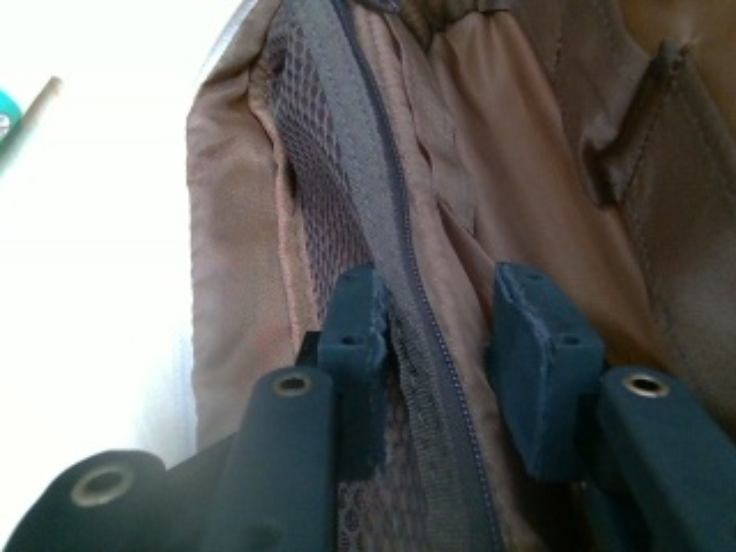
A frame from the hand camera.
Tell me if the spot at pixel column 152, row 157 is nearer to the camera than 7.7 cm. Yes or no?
no
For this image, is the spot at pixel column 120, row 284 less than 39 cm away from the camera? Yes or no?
yes
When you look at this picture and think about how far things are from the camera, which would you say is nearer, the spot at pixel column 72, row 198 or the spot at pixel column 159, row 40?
the spot at pixel column 72, row 198
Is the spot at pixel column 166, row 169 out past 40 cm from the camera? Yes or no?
no
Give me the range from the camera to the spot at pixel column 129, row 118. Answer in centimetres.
19.0 cm
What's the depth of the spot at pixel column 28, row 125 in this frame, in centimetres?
19.3 cm
